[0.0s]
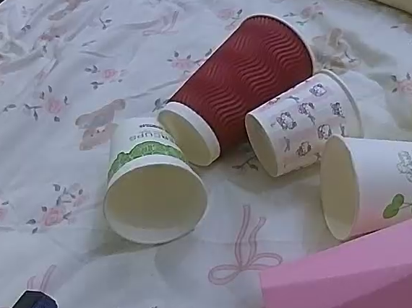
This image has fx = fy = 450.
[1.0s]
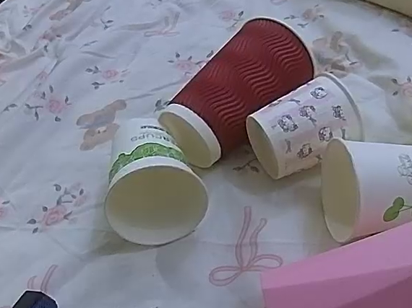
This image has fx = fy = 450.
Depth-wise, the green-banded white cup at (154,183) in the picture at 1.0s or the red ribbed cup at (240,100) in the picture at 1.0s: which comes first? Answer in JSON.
{"answer": "green-banded white cup"}

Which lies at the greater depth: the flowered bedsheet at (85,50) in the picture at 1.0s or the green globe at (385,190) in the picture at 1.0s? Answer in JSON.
{"answer": "flowered bedsheet"}

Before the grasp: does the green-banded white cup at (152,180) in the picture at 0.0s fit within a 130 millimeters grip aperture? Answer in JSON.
{"answer": true}

